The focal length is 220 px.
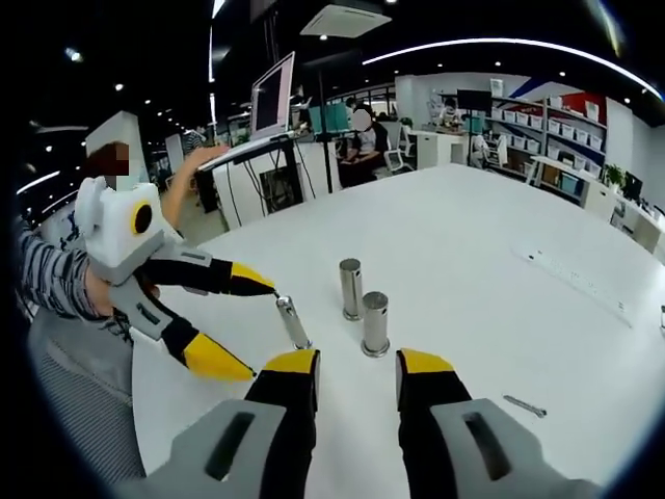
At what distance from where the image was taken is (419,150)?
9.842ft

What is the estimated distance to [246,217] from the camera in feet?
5.95

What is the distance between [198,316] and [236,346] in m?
0.09

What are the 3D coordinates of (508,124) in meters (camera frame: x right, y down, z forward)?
(3.543, -2.832, 3.168)

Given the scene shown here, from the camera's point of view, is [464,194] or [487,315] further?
[464,194]

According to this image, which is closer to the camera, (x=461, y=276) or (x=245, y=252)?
(x=461, y=276)

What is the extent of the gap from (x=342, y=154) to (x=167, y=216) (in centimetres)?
210.9

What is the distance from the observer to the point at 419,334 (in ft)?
0.64

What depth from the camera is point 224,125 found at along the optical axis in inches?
135.26

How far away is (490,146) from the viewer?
3325 mm

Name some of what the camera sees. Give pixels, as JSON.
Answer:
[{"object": "loose cotter pin", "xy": [524, 406]}]

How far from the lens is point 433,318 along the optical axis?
0.21 m

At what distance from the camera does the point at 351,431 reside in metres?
0.12

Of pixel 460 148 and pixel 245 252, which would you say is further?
pixel 460 148

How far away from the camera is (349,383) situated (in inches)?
6.36

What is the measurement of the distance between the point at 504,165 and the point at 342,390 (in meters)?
4.46

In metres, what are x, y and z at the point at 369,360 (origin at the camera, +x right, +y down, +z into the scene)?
(0.021, 0.094, 0.179)

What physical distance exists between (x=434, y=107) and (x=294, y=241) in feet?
18.84
